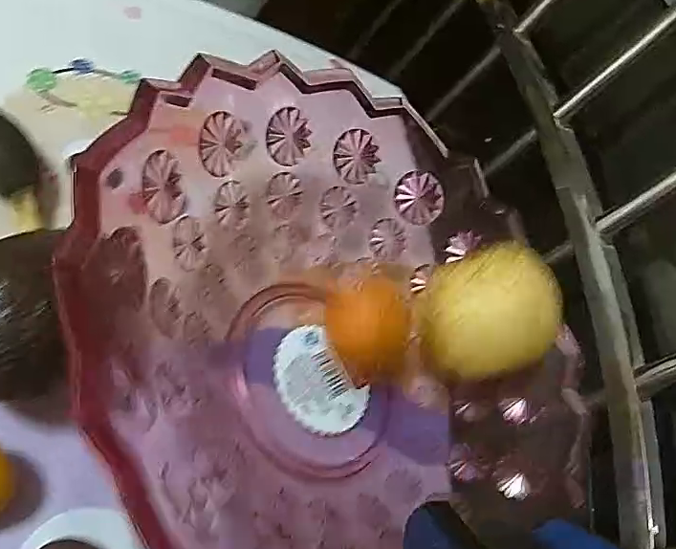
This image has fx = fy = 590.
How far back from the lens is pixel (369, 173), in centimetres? Around 31.4 centimetres
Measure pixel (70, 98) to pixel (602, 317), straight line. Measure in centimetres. Around 36.2 centimetres
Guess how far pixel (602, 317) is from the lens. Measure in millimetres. Around 386 millimetres
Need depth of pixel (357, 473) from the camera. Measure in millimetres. Around 269 millimetres
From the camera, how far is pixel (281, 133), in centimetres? Around 28.3 centimetres
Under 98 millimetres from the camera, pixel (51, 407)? No
